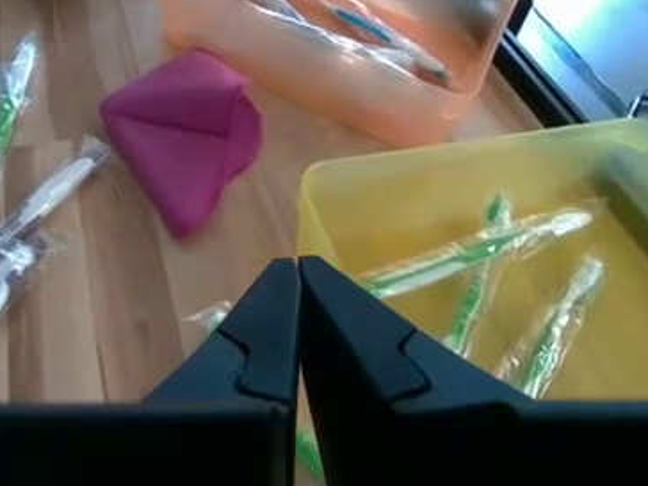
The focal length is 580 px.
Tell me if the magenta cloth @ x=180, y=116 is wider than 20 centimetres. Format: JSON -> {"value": false}
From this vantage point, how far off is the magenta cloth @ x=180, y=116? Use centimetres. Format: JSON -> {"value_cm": 39.1}
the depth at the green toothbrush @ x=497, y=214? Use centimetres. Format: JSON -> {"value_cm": 37.0}
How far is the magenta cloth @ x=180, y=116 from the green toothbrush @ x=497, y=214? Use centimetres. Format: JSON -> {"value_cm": 21.7}
